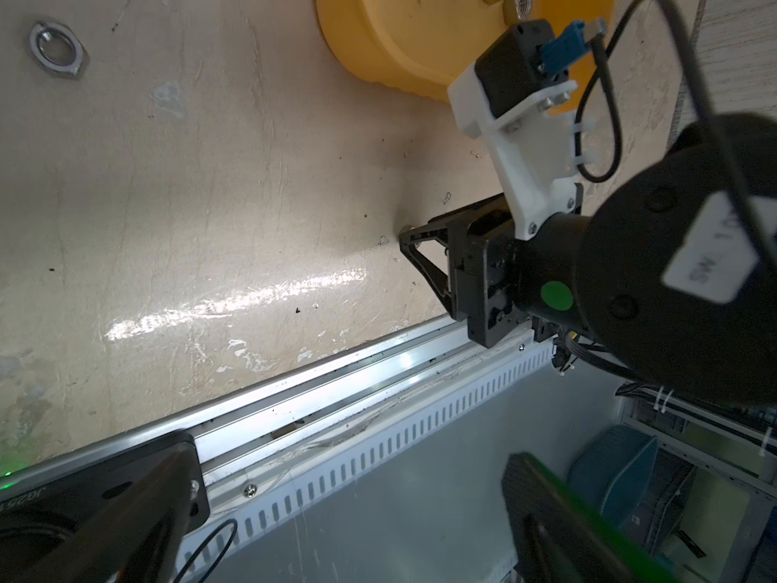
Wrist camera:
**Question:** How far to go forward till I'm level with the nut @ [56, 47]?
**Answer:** 0.113 metres.

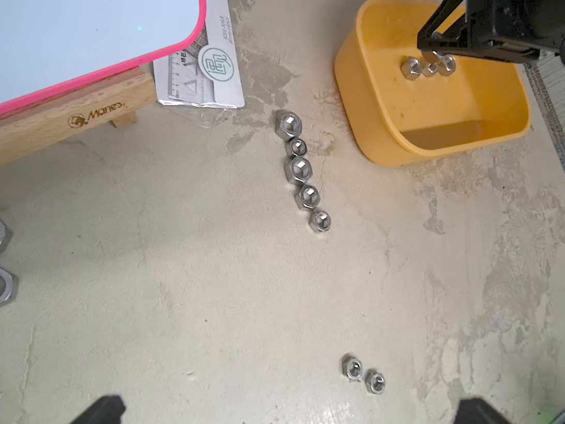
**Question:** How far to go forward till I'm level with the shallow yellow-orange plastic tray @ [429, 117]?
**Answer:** 0.378 metres.

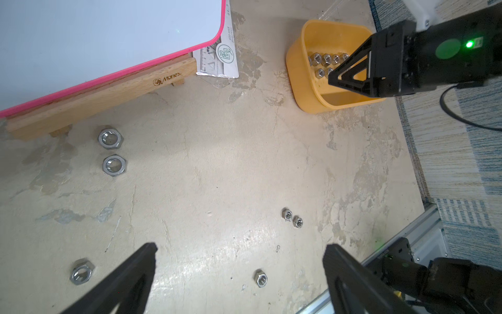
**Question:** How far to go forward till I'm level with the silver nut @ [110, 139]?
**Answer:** 0.148 metres.

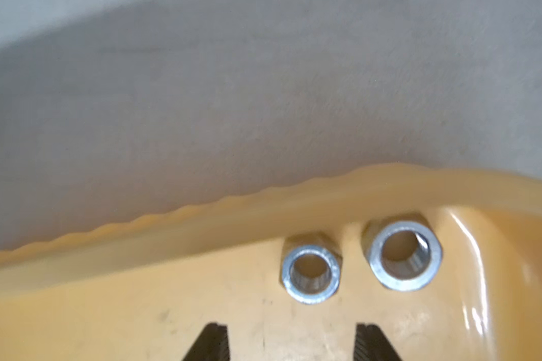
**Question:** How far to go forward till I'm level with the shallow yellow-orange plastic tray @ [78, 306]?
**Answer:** 0.037 metres.

